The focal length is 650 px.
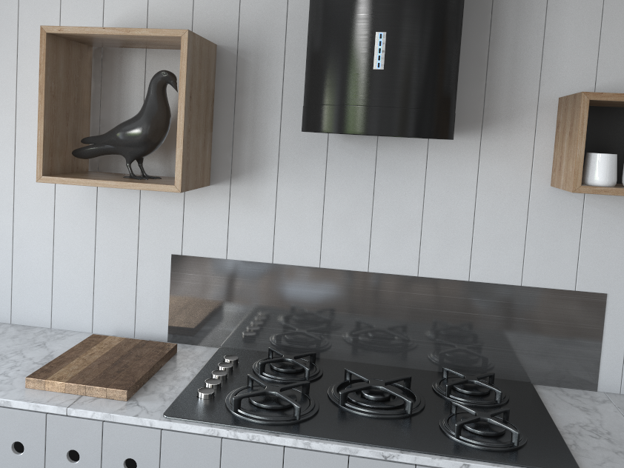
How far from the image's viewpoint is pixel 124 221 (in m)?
2.16

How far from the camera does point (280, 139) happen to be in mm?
2056

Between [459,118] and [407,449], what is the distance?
0.97m

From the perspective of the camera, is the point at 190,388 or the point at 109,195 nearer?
the point at 190,388

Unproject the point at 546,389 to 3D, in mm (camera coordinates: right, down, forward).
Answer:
(699, 460, 2036)

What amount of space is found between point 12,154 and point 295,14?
1070mm

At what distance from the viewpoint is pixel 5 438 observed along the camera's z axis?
5.52ft

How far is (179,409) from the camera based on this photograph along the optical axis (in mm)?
1681

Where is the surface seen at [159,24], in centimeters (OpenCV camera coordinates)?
(-49, -68, 205)

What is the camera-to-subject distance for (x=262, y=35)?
6.62ft

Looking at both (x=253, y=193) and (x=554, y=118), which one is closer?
(x=554, y=118)

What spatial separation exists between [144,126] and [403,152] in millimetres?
789

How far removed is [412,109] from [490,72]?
0.48 m

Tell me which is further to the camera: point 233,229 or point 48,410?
point 233,229

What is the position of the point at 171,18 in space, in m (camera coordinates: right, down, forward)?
(-0.45, -0.69, 2.04)

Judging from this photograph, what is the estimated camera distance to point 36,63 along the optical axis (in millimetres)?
2121

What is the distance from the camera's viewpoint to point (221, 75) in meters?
2.05

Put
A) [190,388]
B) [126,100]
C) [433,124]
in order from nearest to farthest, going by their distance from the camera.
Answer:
[433,124] < [190,388] < [126,100]

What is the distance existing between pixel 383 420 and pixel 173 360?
69 centimetres

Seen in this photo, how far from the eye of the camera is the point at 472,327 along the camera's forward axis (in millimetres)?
2064

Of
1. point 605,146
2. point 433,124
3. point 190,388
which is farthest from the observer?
point 605,146

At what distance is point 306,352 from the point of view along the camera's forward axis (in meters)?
2.14

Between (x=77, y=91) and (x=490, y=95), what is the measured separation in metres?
1.28
